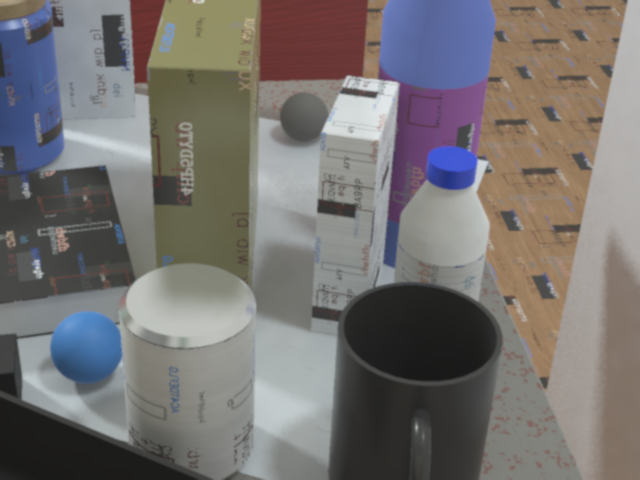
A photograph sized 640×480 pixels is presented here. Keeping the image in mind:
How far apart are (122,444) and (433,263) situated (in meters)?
0.22

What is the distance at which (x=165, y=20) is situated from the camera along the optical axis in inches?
27.52

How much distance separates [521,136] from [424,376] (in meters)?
2.33

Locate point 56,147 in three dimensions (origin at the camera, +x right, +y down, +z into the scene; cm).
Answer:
(-21.8, -7.7, 92.4)

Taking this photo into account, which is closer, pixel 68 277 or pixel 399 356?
pixel 399 356

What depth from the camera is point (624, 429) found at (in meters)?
1.15

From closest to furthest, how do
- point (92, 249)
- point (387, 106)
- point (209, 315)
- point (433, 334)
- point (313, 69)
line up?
point (209, 315) → point (433, 334) → point (387, 106) → point (92, 249) → point (313, 69)

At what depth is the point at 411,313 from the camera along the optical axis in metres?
0.64

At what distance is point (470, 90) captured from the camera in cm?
74.9

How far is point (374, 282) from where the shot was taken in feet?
2.55

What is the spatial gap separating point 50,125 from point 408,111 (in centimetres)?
31.8

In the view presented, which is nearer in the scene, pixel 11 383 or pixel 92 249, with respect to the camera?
pixel 11 383

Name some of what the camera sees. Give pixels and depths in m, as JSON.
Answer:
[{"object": "ball", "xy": [86, 347], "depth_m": 0.680}]

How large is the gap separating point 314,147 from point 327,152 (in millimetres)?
294

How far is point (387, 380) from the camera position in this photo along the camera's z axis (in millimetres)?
561

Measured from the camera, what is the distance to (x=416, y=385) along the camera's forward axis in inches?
21.94

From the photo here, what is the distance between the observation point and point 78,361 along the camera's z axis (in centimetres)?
68.1

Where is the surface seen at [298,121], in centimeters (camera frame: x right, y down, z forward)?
(-1.8, -10.1, 95.4)
